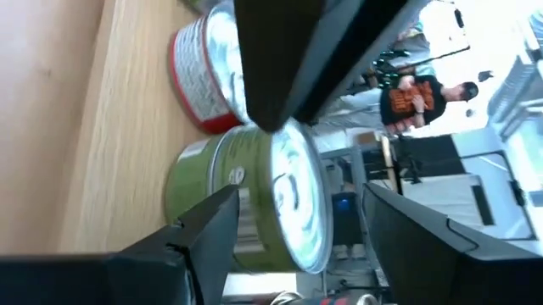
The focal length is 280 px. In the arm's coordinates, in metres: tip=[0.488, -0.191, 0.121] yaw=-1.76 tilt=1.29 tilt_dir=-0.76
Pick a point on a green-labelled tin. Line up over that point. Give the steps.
Green-labelled tin: at (247, 199)
Going straight down, the gripper lands at: (267, 204)
Gap right in the image ≈ -0.002 m
Gap up in the image ≈ 0.003 m
Image right, in the arm's axes = (cos(yaw), sin(yaw)) = (cos(-1.76), sin(-1.76)) = (-0.188, -0.982)
Image up, in the arm's axes = (-sin(yaw), cos(yaw)) = (0.982, -0.188)
Move = gap right * image right + gap up * image up = -0.002 * (-0.188, -0.982) + 0.003 * (0.982, -0.188) = (0.003, 0.001) m
Goal = tip + move = (0.488, -0.191) + (0.003, 0.001) = (0.491, -0.190) m
Length of the move = sqrt(0.003^2 + 0.001^2) = 0.003 m
Lined up to begin with (within 0.02 m)? 0.003 < 0.02, so yes
